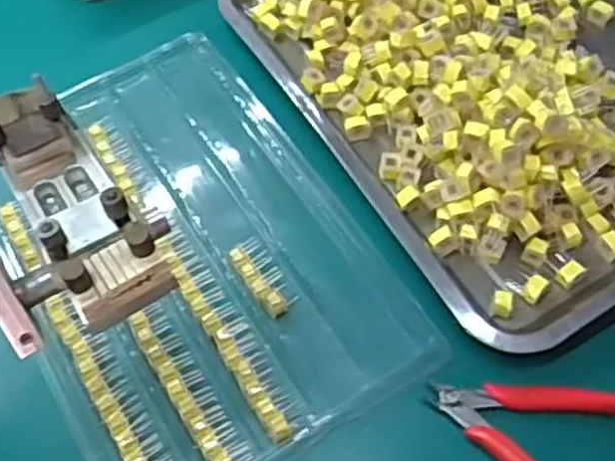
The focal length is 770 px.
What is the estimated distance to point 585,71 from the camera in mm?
532

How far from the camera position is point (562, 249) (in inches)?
19.62

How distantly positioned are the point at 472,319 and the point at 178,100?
0.271 meters

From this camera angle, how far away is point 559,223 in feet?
1.624

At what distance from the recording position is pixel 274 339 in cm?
48.0

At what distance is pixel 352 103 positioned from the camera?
54.4cm

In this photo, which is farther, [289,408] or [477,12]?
[477,12]

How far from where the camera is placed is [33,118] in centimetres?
37.0

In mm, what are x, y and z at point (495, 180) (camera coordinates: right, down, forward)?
(120, -32, 484)

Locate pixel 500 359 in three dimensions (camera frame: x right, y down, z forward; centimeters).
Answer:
(11.5, 7.6, 45.5)

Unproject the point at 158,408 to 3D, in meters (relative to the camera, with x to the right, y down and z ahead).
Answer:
(-0.087, 0.105, 0.459)

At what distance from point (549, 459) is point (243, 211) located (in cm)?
24.9

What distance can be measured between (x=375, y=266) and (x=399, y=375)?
0.236 ft

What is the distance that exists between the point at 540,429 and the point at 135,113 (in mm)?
356

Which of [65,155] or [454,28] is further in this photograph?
[454,28]

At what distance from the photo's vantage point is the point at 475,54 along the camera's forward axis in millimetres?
532

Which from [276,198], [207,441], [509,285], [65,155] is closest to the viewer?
[65,155]

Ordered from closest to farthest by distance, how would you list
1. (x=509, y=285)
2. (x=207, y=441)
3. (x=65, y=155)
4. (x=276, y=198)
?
(x=65, y=155) < (x=207, y=441) < (x=509, y=285) < (x=276, y=198)

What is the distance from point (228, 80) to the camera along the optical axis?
57.3 centimetres

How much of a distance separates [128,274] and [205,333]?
173mm

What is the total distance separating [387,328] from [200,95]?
22.5 cm

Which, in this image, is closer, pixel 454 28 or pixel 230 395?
pixel 230 395

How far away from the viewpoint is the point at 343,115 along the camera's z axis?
54.9cm
